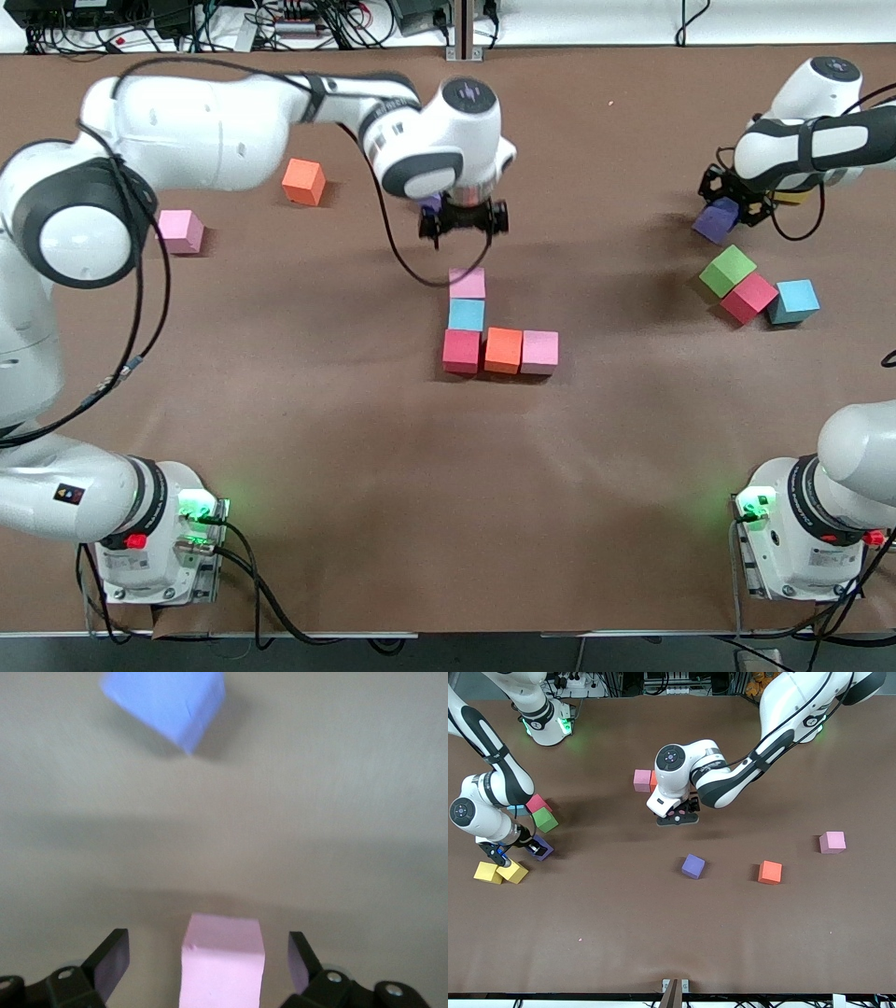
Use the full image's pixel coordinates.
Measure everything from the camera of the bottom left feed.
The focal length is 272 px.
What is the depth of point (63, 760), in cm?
23.6
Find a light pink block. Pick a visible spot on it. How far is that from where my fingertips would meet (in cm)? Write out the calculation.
Where the fingertips would meet: pixel (209, 945), depth ≈ 16.4 cm
Light pink block: pixel (222, 959), depth ≈ 20.0 cm
Ahead = object depth − fingertip depth = 20.0 − 16.4 = 3.6 cm
Right of the fingertips ≈ 0.8 cm
Down from the fingertips ≈ 2.4 cm
Distance = √(ahead² + right² + down²) = √(3.6² + 0.8² + 2.4²) = 4.4 cm
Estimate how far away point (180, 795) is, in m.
0.238
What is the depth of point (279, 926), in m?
0.256
